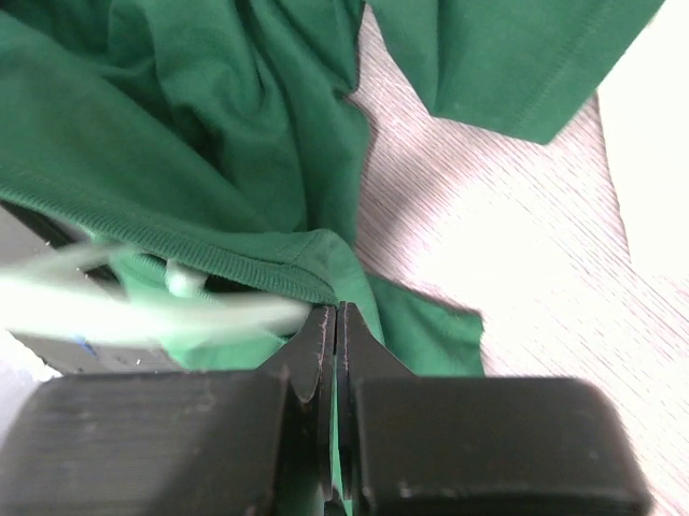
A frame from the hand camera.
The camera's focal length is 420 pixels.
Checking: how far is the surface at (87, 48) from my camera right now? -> About 9.1 inches.
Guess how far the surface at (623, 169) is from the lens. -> About 8.4 inches.
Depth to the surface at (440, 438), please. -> About 1.2 inches.
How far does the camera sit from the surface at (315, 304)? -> About 5.3 inches.
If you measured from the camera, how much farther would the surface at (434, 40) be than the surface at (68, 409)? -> About 5.9 inches.
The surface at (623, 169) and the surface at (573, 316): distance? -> About 3.5 inches.
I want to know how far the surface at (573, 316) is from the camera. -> About 9.8 inches.
